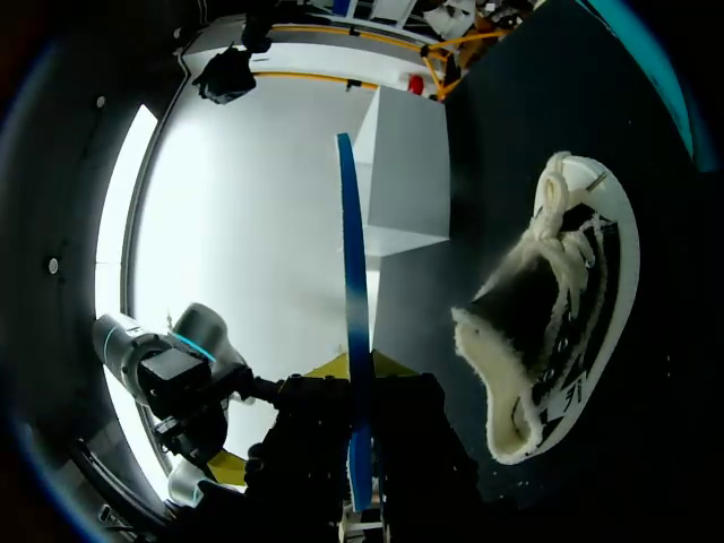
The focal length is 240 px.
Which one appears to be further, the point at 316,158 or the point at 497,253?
the point at 316,158

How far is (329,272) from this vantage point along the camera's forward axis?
5.187 ft

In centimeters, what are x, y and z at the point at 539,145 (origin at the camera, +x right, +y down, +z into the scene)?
(19.1, -13.4, 18.3)

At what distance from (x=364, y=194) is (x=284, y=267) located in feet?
3.29

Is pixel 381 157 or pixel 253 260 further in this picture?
pixel 253 260

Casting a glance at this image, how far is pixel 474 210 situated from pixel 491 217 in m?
0.04

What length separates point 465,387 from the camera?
0.915ft

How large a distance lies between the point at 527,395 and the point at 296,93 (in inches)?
83.85

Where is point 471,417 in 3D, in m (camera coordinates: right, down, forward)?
(0.143, 0.199, 0.249)

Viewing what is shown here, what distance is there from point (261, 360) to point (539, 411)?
5.622 feet

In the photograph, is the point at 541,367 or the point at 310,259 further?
the point at 310,259

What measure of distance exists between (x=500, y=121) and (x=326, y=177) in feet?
4.81

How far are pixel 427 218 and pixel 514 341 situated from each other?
0.29m

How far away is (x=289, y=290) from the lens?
1.53 m

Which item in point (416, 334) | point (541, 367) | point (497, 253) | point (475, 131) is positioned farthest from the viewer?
point (416, 334)

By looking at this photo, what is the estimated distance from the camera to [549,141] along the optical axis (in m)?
0.17

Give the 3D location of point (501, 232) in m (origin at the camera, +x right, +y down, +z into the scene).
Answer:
(0.167, -0.043, 0.253)

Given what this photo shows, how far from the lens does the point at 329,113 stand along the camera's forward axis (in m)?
1.55

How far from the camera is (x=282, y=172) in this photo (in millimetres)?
1499

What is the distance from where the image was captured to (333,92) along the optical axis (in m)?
1.55

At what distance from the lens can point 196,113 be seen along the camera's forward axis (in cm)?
131.3

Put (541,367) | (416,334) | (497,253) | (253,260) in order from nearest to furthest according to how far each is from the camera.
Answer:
(541,367) < (497,253) < (416,334) < (253,260)

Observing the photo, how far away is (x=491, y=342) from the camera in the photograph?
10.3 centimetres
